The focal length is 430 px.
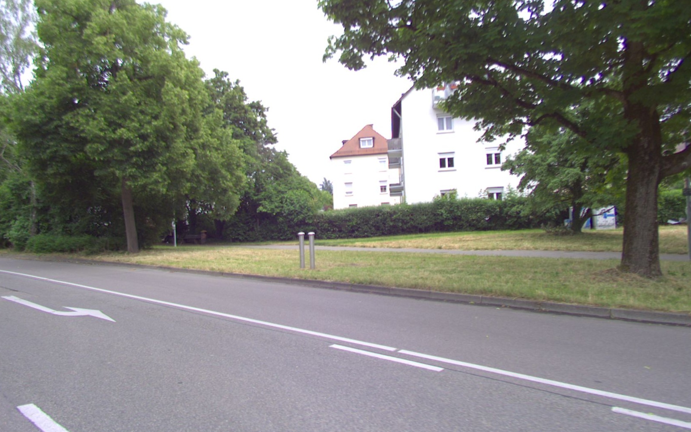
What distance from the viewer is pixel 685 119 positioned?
31.4ft

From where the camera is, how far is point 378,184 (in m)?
54.2

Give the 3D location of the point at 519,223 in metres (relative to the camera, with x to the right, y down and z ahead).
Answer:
(11.40, 0.48, 29.03)

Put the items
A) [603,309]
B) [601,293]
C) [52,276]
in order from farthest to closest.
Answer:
[52,276], [601,293], [603,309]

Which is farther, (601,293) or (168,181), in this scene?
(168,181)

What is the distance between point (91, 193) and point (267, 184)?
1254 centimetres

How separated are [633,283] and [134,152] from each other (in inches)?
659

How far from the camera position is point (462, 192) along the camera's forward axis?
32.1 m

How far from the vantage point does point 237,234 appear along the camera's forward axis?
32115mm

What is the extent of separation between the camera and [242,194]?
29.5 metres

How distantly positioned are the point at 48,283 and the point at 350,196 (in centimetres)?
4348

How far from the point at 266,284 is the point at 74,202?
1826 centimetres

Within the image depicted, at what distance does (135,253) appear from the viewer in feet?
64.9

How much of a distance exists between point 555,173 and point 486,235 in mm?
4863

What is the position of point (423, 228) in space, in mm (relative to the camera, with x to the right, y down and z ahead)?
(5205, 857, 29185)

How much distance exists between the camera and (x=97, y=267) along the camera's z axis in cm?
1778

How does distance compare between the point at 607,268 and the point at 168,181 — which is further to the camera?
the point at 168,181

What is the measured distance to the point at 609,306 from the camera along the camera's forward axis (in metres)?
7.09

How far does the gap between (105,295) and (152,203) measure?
466 inches

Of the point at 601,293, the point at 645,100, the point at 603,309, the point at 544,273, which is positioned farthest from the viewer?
the point at 544,273

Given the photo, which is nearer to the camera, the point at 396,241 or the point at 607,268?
the point at 607,268

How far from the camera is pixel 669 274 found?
8.53m

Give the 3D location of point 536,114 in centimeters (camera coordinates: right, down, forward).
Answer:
(408, -210, 951)
